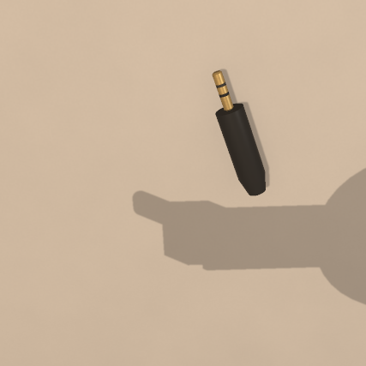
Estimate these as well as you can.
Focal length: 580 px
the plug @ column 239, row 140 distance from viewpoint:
20.1 centimetres
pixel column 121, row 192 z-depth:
22.0 centimetres
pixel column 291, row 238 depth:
22.8 centimetres
